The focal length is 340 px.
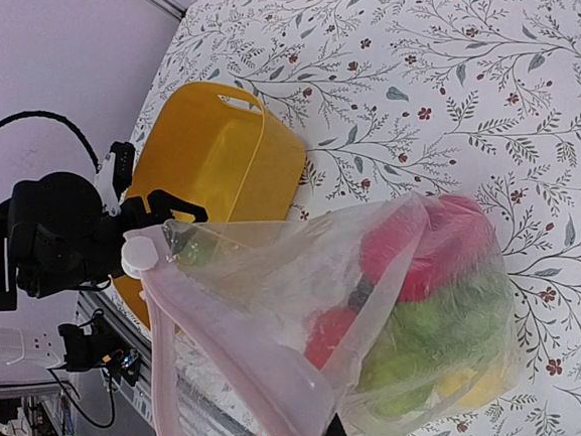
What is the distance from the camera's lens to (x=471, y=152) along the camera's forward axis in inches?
13.09

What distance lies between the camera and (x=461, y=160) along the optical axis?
13.28 inches

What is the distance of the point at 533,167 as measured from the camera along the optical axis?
0.29m

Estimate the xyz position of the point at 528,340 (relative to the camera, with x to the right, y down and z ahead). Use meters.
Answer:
(0.236, 0.123, 0.270)

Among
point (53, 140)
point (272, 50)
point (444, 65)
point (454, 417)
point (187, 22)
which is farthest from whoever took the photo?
point (187, 22)

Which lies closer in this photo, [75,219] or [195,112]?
[75,219]

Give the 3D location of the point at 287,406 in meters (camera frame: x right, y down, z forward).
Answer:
(-0.001, 0.047, 0.077)

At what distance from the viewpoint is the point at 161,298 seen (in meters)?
0.11

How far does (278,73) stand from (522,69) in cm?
34.6

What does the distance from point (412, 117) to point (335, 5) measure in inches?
9.54

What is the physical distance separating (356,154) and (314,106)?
0.328ft

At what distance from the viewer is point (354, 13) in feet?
1.45

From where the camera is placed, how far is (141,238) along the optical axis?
13.1 cm

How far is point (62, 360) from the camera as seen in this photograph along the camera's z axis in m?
0.48

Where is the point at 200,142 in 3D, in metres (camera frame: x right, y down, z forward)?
(-0.139, -0.116, 0.511)

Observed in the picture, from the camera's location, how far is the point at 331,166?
1.385ft

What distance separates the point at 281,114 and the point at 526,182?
13.21 inches

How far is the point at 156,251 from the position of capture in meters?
0.13

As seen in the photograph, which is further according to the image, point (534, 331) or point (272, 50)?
point (272, 50)

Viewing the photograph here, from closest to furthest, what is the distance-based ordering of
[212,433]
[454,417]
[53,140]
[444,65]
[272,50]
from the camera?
1. [454,417]
2. [444,65]
3. [212,433]
4. [272,50]
5. [53,140]

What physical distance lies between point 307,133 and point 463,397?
0.36 metres

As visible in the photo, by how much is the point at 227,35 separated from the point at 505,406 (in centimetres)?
71.7

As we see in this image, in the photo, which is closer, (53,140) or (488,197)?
(488,197)
